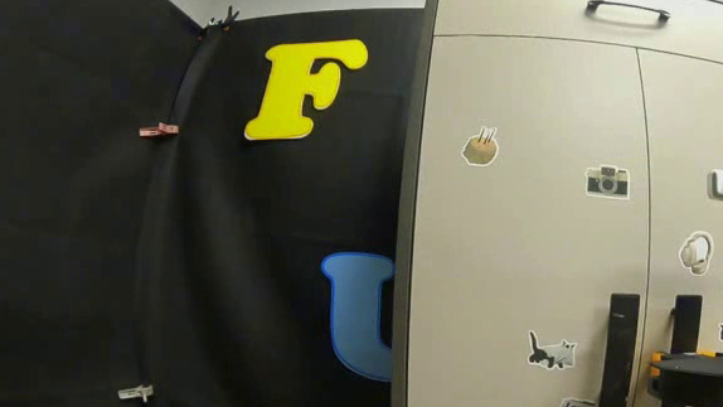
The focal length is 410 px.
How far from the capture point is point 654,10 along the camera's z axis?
1.217 ft

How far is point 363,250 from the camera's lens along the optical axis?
848 mm

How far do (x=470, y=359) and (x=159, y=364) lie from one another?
0.861 meters

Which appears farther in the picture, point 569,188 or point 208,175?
point 208,175

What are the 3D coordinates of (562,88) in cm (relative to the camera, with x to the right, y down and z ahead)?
(21.2, -15.2, 39.3)

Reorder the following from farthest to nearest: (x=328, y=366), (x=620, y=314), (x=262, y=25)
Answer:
(x=262, y=25)
(x=328, y=366)
(x=620, y=314)

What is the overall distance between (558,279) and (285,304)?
25.57 inches

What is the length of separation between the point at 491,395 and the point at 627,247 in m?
0.228

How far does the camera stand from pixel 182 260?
91.3 centimetres

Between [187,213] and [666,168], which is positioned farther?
[187,213]

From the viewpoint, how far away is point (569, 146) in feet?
1.237

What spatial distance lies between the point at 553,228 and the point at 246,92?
0.866 m

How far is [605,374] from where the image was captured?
296mm

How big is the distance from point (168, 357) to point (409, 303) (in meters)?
0.796

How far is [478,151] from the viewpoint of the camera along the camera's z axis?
1.337ft

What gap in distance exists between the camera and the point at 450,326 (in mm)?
384

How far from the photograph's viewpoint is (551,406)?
13.21 inches

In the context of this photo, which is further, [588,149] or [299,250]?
[299,250]

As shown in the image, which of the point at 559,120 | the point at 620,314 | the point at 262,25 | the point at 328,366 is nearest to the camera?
the point at 620,314

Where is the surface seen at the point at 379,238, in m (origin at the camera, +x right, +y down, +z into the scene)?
(0.038, 0.084, 0.845)

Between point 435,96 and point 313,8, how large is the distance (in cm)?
87.4

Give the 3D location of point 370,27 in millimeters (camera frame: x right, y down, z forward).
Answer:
(-4, -519, 962)

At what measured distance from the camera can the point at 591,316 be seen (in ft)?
1.112
